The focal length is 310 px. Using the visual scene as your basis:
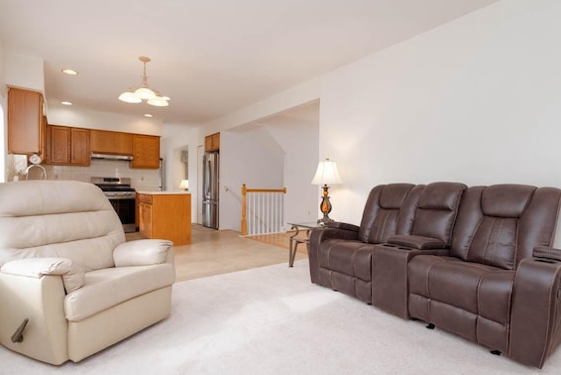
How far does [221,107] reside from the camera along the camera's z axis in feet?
20.4

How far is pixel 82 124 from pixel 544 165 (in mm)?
7392

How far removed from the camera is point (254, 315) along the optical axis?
93.5 inches

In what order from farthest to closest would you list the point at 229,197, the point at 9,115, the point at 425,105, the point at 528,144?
the point at 229,197 → the point at 9,115 → the point at 425,105 → the point at 528,144

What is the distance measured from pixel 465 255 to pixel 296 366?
1558mm

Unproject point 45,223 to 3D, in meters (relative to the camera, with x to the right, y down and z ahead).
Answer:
(-1.62, 0.25, 2.19)

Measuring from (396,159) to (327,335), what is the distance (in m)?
2.13

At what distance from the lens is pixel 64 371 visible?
5.47 feet

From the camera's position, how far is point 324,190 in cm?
399

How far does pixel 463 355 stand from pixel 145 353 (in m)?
1.87

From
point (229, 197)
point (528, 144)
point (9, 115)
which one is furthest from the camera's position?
point (229, 197)

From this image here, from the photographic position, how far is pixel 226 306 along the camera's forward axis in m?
2.57

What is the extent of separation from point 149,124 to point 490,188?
679 cm

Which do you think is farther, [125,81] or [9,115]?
[125,81]

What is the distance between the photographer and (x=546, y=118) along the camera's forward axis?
240cm

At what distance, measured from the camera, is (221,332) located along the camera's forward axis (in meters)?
2.11

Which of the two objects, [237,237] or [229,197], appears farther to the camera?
[229,197]

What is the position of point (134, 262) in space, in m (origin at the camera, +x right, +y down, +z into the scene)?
(-1.07, 0.55, 2.30)

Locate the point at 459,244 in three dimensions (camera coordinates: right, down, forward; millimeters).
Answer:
(1401, 447, 2442)

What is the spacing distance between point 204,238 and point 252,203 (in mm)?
1345

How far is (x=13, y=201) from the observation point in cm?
208

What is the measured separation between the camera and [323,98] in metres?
4.41
